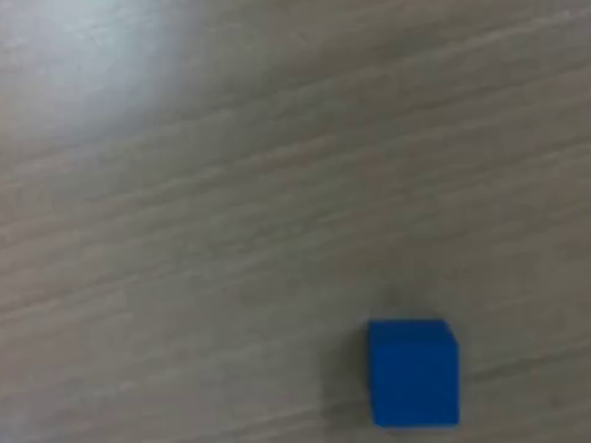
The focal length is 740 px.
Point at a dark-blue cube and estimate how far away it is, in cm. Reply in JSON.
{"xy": [414, 352], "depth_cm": 22.0}
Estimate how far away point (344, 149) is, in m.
0.24
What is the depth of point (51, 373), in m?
0.25
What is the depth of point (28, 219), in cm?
24.4
